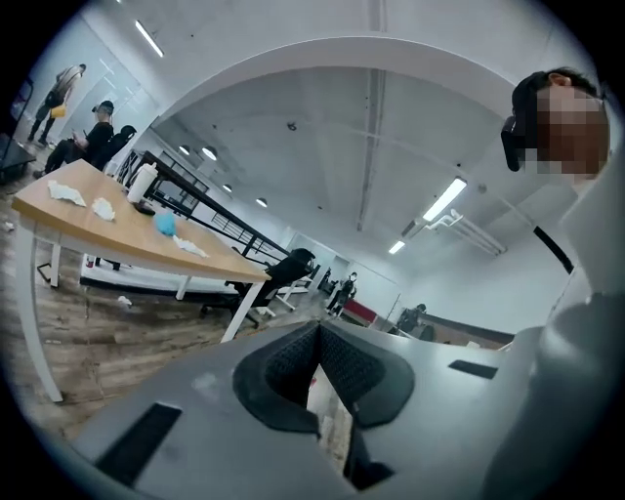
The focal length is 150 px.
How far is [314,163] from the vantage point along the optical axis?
11.857ft

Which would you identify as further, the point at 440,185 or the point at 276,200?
the point at 276,200

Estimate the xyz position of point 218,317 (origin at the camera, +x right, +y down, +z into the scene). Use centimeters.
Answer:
(-103.7, 70.8, 131.2)

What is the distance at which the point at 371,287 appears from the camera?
5.23m

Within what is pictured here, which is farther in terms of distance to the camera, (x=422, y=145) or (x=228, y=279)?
(x=422, y=145)

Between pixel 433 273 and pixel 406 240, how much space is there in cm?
143.0

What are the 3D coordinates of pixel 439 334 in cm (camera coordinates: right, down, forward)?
(266.3, 181.8, 240.1)

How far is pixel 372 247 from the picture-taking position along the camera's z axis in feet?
18.59

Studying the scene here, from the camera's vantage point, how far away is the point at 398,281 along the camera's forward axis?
16.522 ft

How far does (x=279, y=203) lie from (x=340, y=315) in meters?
5.03

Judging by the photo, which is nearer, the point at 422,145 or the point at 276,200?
the point at 422,145

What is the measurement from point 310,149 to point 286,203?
2993 millimetres

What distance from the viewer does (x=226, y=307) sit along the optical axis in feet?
4.67

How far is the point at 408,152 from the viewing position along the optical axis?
6.766ft

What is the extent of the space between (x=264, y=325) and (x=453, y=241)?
14.726ft

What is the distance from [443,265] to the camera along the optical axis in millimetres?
3505

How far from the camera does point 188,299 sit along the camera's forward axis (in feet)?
4.04

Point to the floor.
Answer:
(107, 331)
